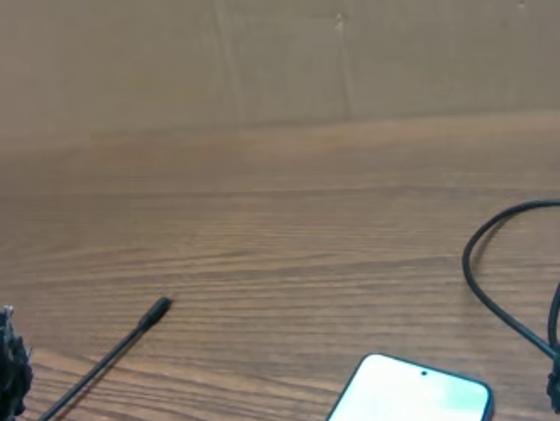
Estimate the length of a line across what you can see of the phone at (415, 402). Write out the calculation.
Physical span: about 7.8 cm
Endpoints: (336, 402), (491, 402)
Span in pixels = 491 - 336 = 155 px
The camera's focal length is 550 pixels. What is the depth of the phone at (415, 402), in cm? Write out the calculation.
Distance = focal length * physical span / span in pixels = 550 * 7.8 / 155 = 27.7 cm
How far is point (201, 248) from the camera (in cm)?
46.5
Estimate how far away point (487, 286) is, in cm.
35.4
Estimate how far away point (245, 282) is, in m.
0.409
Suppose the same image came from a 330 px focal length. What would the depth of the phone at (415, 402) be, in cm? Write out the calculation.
Distance = focal length * physical span / span in pixels = 330 * 7.8 / 155 = 16.6 cm
